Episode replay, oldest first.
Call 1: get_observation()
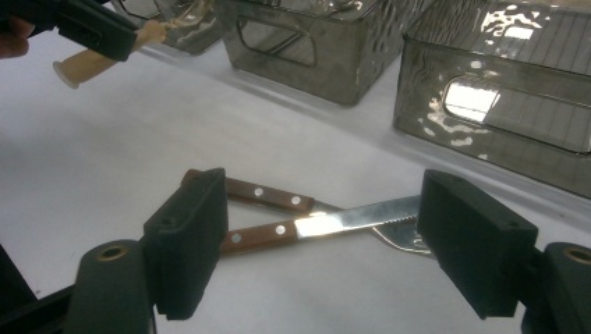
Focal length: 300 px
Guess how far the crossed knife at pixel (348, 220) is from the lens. approx. 18.8 centimetres
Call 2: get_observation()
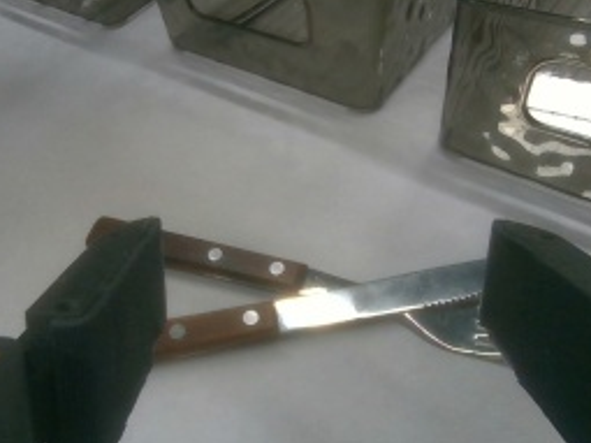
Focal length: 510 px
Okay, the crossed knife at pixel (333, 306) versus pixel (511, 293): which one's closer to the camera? pixel (511, 293)
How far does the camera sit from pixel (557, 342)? approx. 8.1 centimetres
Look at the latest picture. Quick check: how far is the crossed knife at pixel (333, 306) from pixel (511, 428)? approx. 6.9 centimetres
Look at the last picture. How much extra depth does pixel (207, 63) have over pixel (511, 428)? approx. 14.4 centimetres
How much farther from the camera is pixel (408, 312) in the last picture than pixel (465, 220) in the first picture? 11.0 centimetres
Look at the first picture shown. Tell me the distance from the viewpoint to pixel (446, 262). approx. 8.8 centimetres
